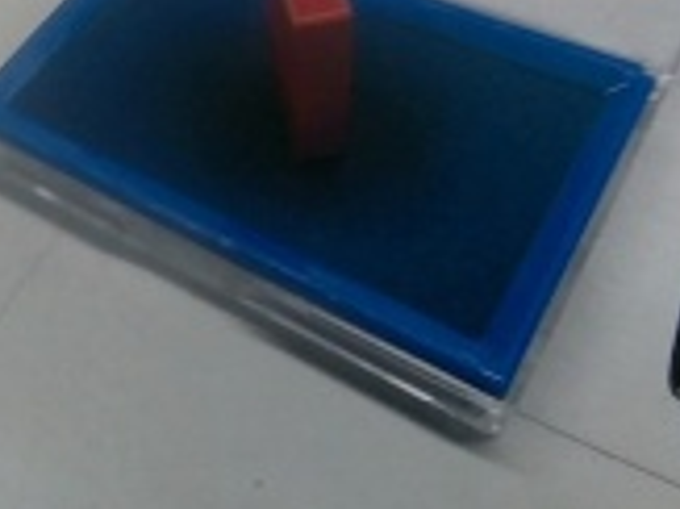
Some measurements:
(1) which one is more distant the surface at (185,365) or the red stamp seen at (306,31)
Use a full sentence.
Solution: Comparing the red stamp seen at (306,31) and the surface at (185,365), the more distant object is the surface at (185,365).
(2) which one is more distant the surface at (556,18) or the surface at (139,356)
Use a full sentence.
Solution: Comparing the surface at (139,356) and the surface at (556,18), the more distant object is the surface at (556,18).
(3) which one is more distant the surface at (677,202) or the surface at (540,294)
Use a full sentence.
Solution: Comparing the surface at (540,294) and the surface at (677,202), the more distant object is the surface at (677,202).
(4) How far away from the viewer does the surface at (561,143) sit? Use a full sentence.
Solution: Looking through the camera, the surface at (561,143) is about 201 mm away.
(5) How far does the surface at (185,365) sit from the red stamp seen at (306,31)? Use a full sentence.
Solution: As the crow flies, the red stamp seen at (306,31) to the surface at (185,365) is 74 mm.
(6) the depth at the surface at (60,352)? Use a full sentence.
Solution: The surface at (60,352) sits 192 mm from the camera.
